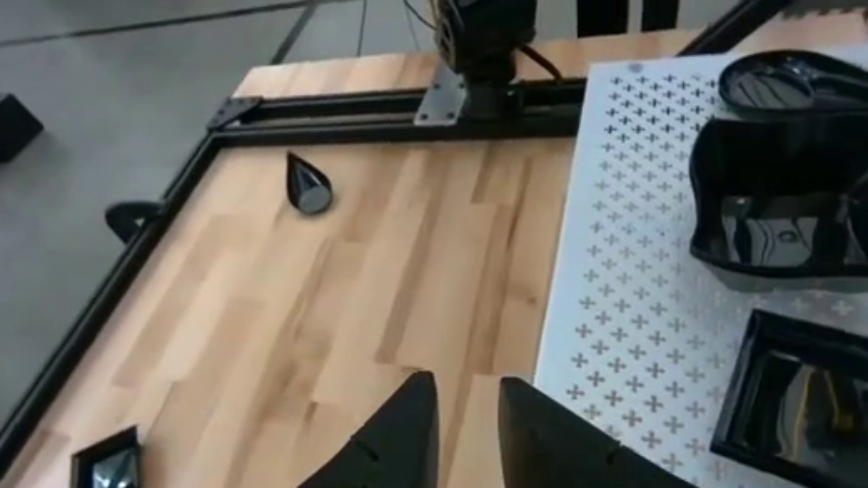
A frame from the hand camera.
Is the glossy black wavy-edged square plate seen at (835, 410) leftward or rightward of the gripper? Tell me briefly.
=> Going by the photo, right.
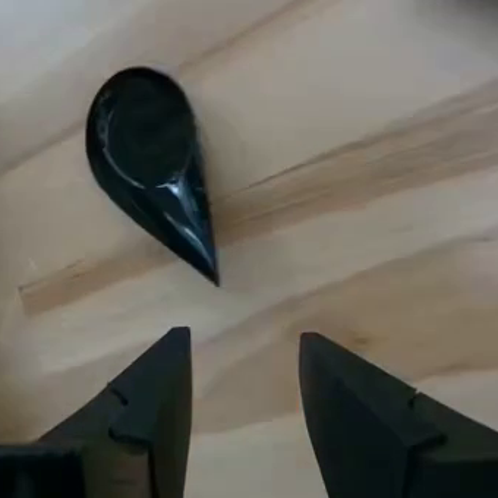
Is the dark teardrop plate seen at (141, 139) leftward or rightward of the gripper? Tell me briefly.
=> Going by the photo, left.
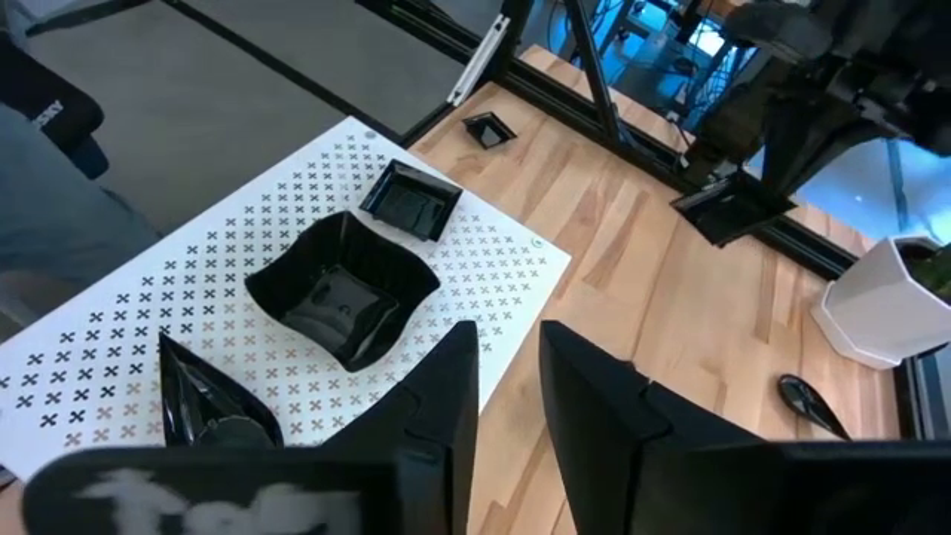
Is the wavy-edged black plate seen at (342, 289) leftward or rightward of the gripper? Tell me briefly.
=> Going by the photo, left.
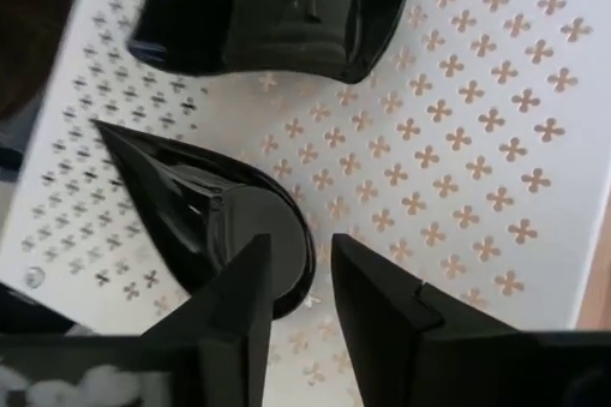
Is the glossy black teardrop plate seen at (209, 203) leftward or rightward of the gripper? Tell me briefly.
=> Going by the photo, left.
